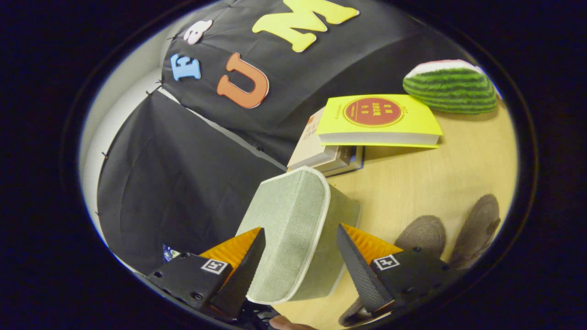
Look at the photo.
Compute the depth of the yellow book located at (380, 120) in camera coordinates. Give it in millimetres. -> 253 mm
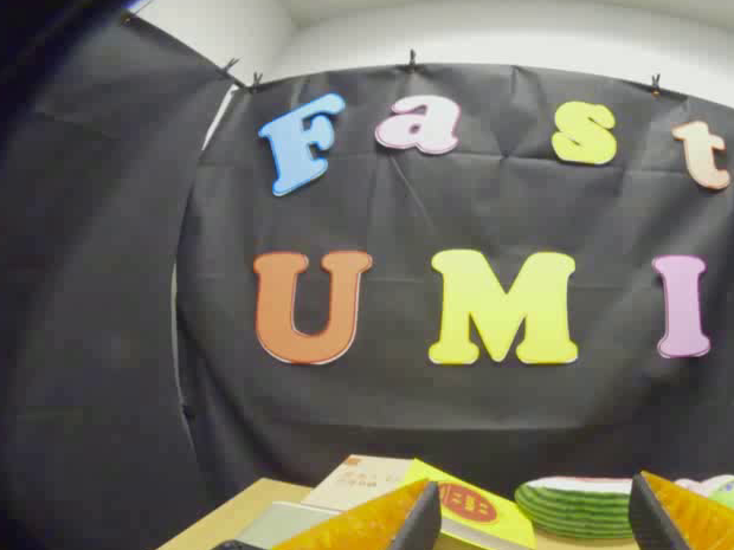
Compute the depth of the small green toy located at (732, 492) in camera coordinates. Give it in millimetres. -> 315 mm
